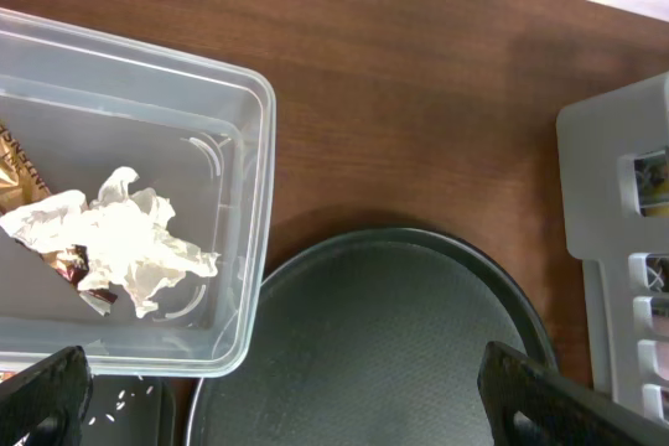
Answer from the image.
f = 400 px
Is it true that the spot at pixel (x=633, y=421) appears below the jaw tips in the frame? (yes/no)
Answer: Yes.
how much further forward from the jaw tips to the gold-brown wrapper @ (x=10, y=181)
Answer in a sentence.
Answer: In the gripper's forward direction, the gap from the tips to the gold-brown wrapper @ (x=10, y=181) measures 19.4 cm.
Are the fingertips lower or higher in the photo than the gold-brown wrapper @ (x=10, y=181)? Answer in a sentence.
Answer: The fingertips are lower in the photo.
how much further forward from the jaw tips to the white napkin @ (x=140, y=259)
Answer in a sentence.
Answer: In the gripper's forward direction, the gap from the tips to the white napkin @ (x=140, y=259) measures 16.9 cm.
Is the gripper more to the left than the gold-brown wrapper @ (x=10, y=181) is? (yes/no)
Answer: no
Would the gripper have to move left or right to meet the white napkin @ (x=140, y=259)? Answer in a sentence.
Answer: Relative to the gripper, the white napkin @ (x=140, y=259) is on the left.
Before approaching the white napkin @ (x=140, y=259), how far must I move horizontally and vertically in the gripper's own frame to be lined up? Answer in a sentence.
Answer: The sideways and vertical offset from the gripper's axis to the white napkin @ (x=140, y=259) is 10.2 cm left and 7.3 cm down.
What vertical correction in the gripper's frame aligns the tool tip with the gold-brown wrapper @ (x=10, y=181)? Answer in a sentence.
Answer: The up/down offset of the gold-brown wrapper @ (x=10, y=181) from the tool axis, in the gripper's own frame, is 2.4 cm down.
